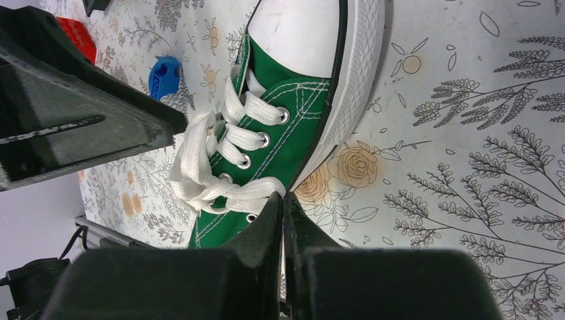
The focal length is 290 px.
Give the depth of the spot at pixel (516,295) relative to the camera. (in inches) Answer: 5.4 in
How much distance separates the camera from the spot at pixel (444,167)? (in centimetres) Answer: 14.7 cm
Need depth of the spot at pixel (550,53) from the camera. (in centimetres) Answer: 11.5 cm
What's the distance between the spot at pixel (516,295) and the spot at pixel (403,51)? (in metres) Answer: 0.133 m
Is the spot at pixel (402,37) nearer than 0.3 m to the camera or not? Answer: Yes
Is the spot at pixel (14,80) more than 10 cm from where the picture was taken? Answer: Yes
